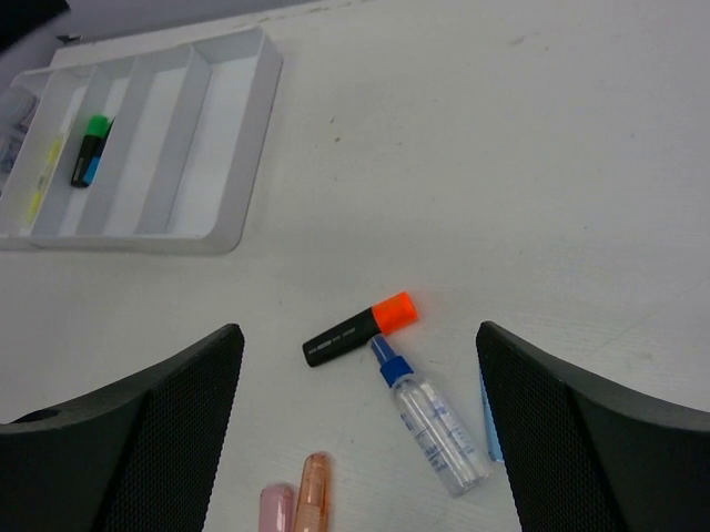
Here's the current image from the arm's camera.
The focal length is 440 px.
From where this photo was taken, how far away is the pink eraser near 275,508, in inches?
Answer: 13.7
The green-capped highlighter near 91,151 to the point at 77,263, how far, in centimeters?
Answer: 15.2
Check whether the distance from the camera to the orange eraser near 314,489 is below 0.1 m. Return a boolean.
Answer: false
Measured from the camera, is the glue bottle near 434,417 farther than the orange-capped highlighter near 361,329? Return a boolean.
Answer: false
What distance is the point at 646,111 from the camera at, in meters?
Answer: 0.361
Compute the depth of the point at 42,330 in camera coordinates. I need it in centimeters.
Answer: 52.2
